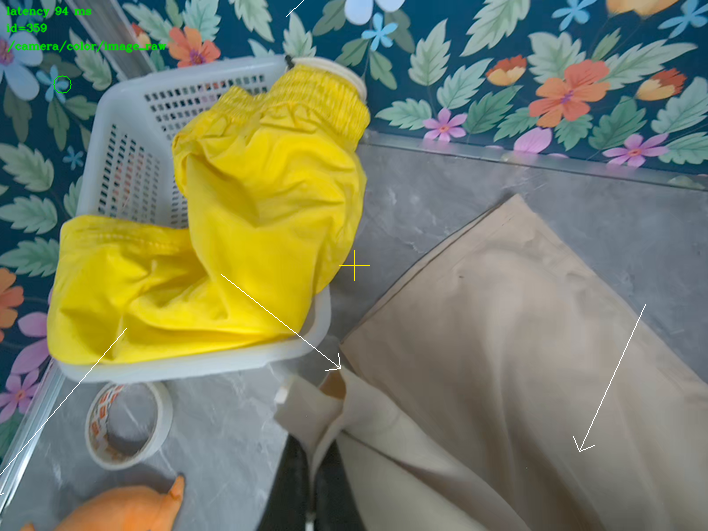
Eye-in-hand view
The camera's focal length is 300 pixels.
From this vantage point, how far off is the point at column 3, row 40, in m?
Maybe 0.275 m.
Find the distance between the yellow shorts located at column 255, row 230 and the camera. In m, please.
I'd estimate 0.239 m.
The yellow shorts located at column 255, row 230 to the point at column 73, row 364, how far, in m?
Looks like 0.206 m.
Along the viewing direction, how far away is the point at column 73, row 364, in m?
0.237 m, roughly.
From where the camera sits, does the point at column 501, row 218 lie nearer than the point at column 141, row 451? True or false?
False
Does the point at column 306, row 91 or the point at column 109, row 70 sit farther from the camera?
The point at column 109, row 70 is further.
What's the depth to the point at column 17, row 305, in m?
Close to 0.326 m.
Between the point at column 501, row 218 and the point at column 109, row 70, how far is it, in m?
I get 0.600 m.
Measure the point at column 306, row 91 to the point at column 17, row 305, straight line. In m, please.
Roughly 0.444 m.
